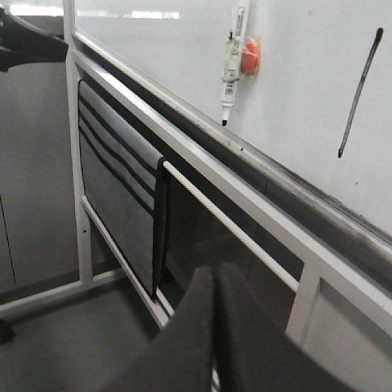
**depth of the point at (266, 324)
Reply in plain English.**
The camera is separated from the point at (266, 324) by 3.2 in.

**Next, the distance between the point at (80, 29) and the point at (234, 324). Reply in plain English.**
Measured in 3D, the distance from the point at (80, 29) to the point at (234, 324) is 31.4 in.

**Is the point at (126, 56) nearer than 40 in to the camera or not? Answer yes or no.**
yes

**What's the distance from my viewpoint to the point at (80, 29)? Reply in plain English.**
From the viewpoint of this photo, the point at (80, 29) is 30.2 in away.

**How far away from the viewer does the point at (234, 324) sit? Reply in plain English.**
The point at (234, 324) appears at a camera distance of 3.2 in.

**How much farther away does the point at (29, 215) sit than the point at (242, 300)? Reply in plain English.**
Depth-wise, the point at (29, 215) exceeds the point at (242, 300) by 35.5 in.

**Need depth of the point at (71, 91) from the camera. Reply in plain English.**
Relative to the camera, the point at (71, 91) sits at a depth of 34.0 in.

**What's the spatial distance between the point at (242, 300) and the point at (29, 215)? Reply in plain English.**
The straight-line distance between the point at (242, 300) and the point at (29, 215) is 38.9 in.

